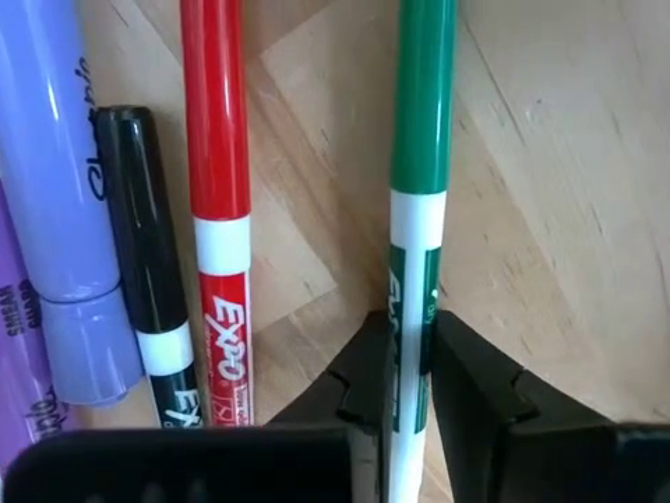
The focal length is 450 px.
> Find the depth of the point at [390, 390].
7.9 centimetres
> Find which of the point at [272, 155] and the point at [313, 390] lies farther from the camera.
the point at [272, 155]
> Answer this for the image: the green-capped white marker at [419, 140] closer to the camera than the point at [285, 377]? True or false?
true
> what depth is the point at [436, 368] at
9.1 centimetres
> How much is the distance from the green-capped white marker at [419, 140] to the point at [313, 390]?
4.5 centimetres
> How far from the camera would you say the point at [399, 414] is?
9.8 centimetres
